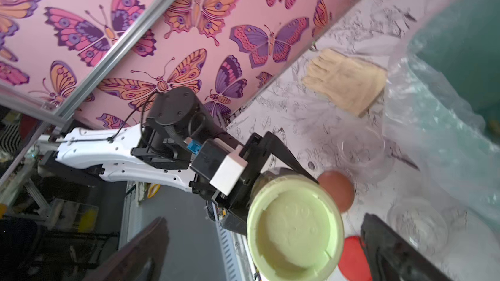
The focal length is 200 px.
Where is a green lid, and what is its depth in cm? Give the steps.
Location: (296, 231)
Endpoints: (248, 245), (341, 220)
Size in pixels = √((341 - 248)² + (245 - 220)²) = 96 px
Real size ≈ 8.0 cm
Distance from the camera = focal length · real size / size in pixels = 200 · 8.0 / 96 = 16.7 cm
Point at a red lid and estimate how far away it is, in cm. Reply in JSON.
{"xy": [353, 264], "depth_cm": 34.4}
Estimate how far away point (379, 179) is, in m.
0.406
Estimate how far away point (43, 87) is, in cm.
55.1
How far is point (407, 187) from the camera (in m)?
0.375
